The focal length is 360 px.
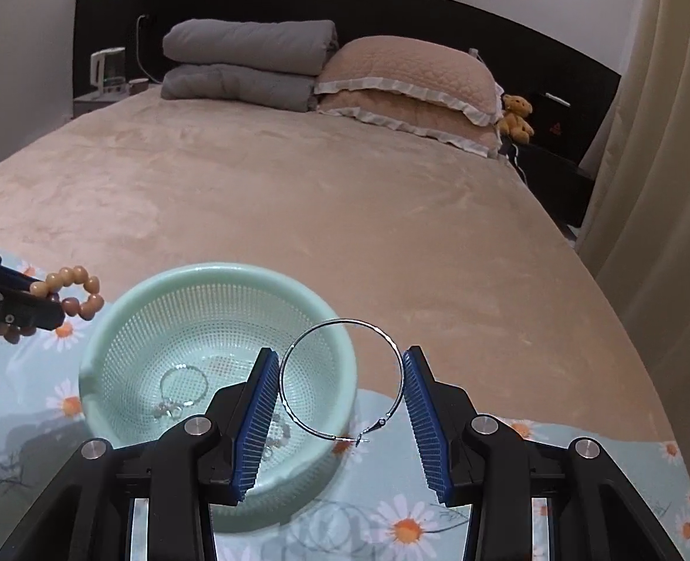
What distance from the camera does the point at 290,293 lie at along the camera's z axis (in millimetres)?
310

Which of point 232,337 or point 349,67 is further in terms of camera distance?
point 349,67

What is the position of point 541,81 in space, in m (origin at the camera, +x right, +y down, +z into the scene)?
(0.923, -0.909, 1.308)

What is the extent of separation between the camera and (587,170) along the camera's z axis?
1.384m

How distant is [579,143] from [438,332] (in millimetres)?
1625

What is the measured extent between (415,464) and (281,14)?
5.634 ft

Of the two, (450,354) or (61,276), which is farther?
(450,354)

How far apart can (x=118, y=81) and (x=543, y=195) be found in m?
2.056

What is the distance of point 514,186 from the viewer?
0.979 m

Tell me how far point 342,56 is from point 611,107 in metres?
1.279

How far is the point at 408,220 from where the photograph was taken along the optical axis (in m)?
0.626

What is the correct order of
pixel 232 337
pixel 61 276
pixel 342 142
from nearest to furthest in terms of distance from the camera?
1. pixel 61 276
2. pixel 232 337
3. pixel 342 142

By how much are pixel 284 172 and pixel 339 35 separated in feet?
3.517

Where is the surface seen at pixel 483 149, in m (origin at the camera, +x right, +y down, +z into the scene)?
(0.482, -0.450, 1.130)

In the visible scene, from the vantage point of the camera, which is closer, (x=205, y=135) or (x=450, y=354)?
(x=450, y=354)

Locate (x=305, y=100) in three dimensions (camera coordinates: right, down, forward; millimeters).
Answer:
(-137, -631, 1156)

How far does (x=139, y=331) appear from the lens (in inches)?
11.00

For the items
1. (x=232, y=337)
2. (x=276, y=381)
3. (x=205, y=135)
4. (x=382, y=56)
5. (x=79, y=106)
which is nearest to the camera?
(x=276, y=381)

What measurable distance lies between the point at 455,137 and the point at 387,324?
0.980 m

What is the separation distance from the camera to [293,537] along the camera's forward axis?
0.215 m

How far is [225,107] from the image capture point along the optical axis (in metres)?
1.087

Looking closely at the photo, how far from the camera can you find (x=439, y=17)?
1226 millimetres

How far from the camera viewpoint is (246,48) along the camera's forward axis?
40.96 inches
